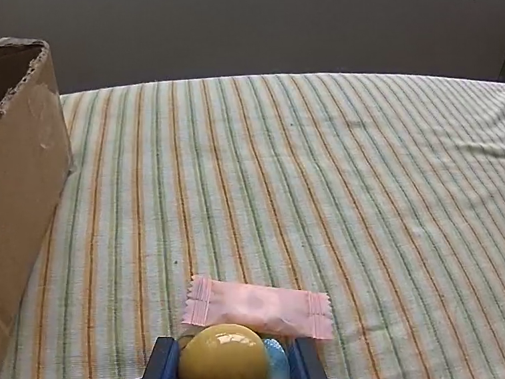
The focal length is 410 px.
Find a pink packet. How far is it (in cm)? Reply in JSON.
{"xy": [266, 310], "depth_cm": 13.6}
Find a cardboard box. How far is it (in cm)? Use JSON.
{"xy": [29, 153], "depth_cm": 13.3}
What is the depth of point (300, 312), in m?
0.137
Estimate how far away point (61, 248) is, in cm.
15.5
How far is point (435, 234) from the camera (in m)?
0.171
